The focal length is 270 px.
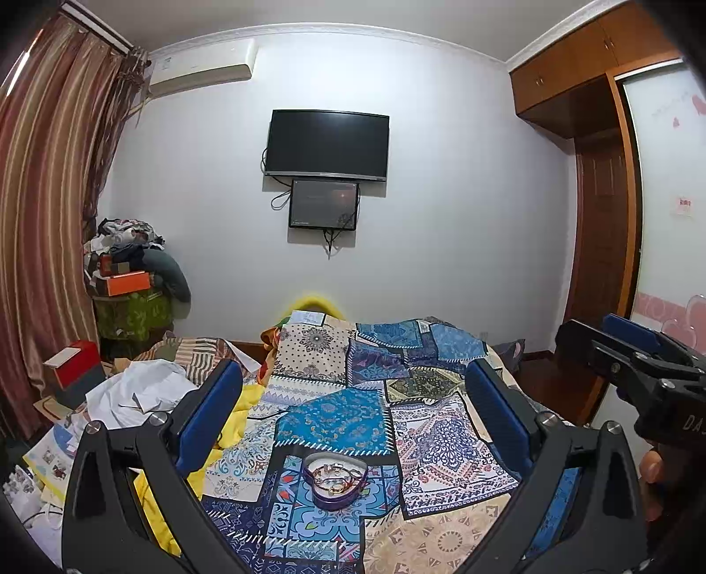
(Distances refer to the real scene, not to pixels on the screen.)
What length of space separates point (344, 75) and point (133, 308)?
1957 millimetres

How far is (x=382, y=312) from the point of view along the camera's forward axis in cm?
177.9

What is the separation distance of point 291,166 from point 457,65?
1.527 m

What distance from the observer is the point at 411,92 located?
1.496 m

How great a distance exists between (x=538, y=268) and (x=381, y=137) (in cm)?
158.2

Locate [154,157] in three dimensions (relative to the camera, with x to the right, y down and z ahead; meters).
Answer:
(-1.440, -0.914, 1.401)

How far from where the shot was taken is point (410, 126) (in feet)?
5.078

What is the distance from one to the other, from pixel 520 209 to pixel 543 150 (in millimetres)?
637

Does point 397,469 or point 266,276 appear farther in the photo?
point 266,276

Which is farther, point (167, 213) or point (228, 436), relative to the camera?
point (167, 213)

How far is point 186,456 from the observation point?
6.5 centimetres

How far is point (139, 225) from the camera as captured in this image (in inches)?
50.60

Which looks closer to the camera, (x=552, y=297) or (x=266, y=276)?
(x=266, y=276)

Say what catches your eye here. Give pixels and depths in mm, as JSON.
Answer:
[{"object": "purple heart-shaped tin", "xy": [334, 480], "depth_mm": 328}, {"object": "patchwork bedspread", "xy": [340, 420], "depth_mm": 501}]

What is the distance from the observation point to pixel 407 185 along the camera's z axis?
1625 millimetres

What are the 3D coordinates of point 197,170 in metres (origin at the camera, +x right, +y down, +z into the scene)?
(-1.042, -0.757, 1.470)

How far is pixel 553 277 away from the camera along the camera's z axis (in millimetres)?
1870

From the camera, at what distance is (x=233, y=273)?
1630mm
